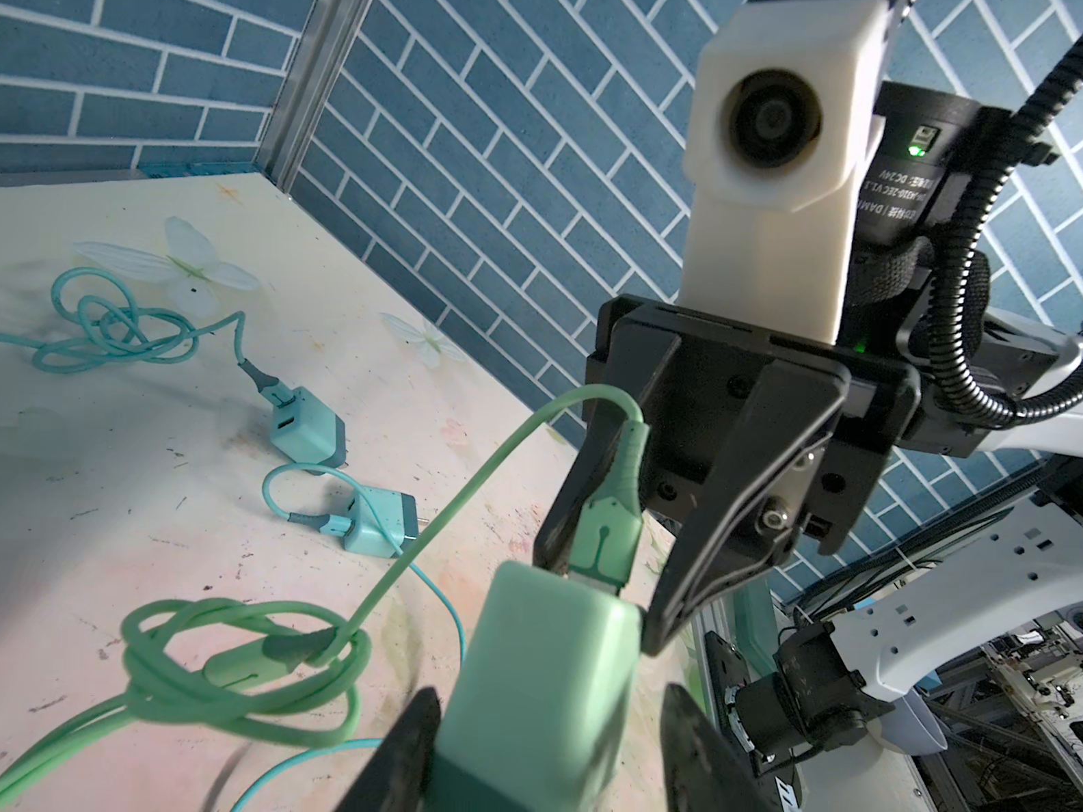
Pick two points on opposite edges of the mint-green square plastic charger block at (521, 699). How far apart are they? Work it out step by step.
Actual span: about 3.2 cm
Endpoints: (457, 683), (624, 725)
Apparent span = sqrt((624 - 457)^2 + (725 - 683)^2) = 172 px
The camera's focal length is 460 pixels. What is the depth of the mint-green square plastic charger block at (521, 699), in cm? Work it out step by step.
Depth = focal length * actual span / apparent span = 460 * 3.2 / 172 = 8.6 cm
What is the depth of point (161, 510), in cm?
25.6
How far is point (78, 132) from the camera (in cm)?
36.1
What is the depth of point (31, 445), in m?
0.233
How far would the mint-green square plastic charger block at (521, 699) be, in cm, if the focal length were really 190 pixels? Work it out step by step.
Depth = focal length * actual span / apparent span = 190 * 3.2 / 172 = 3.5 cm
